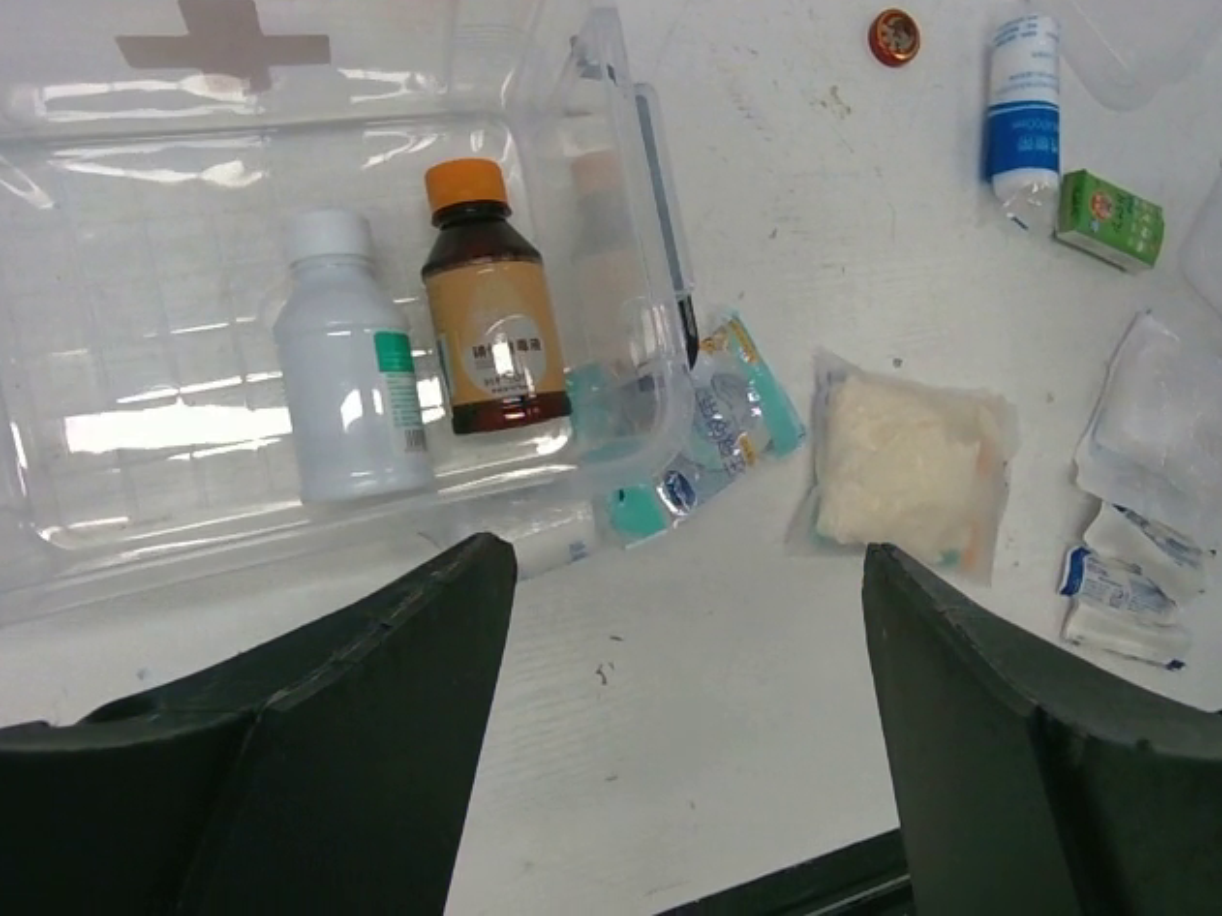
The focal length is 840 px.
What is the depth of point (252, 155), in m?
0.31
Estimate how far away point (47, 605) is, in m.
0.29
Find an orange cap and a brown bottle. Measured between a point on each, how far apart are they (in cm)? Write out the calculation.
Orange cap: at (461, 181), depth ≈ 30.4 cm
Brown bottle: at (485, 272), depth ≈ 29.7 cm
Offset in the image plane ≈ 3.6 cm
Depth offset = 30.4 - 29.7 = 0.7 cm
Distance = √(offset in the image plane² + depth offset²) = √(3.6² + 0.7²) = 3.7 cm
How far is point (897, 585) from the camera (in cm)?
12.1
